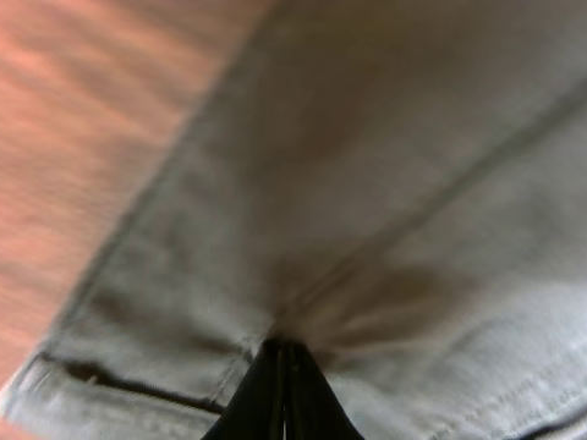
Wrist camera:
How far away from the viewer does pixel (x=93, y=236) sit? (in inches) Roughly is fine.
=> 4 in.
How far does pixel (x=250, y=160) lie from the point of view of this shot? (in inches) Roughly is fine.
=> 3 in.
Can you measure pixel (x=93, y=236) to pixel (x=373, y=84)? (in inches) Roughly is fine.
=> 3 in.
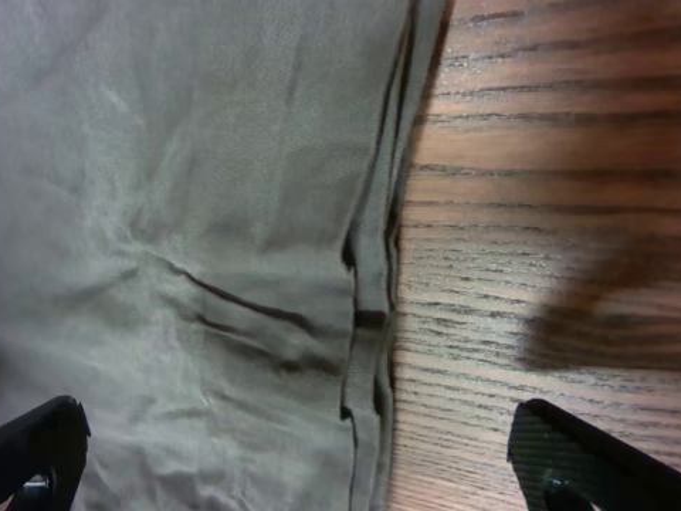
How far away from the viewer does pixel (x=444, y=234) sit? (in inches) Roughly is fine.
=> 4 in.
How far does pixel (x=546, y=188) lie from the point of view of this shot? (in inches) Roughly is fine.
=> 4 in.
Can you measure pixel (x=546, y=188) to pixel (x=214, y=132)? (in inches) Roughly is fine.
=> 3 in.
